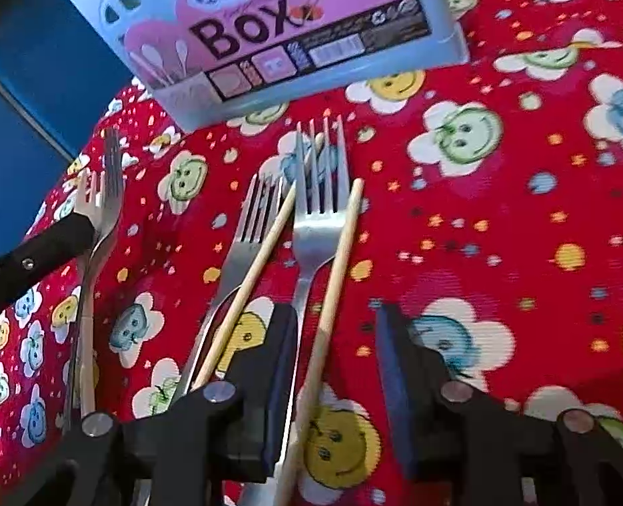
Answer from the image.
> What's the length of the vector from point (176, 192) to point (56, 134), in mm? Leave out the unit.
507
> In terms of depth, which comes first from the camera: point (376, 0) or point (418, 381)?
point (418, 381)
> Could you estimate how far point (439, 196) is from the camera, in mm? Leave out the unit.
146
